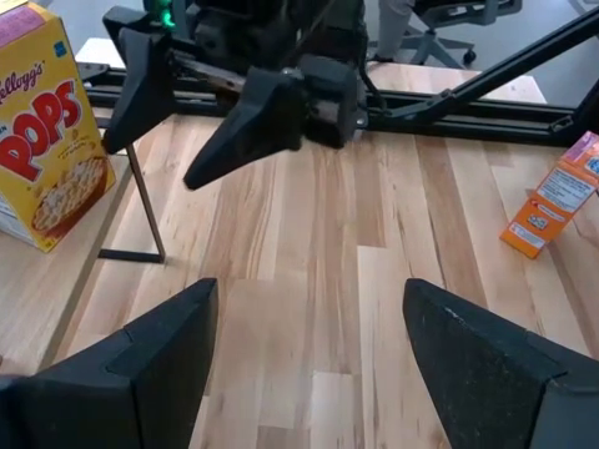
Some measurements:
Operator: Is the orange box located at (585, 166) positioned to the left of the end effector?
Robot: no
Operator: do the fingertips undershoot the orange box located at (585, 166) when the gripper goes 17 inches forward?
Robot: no
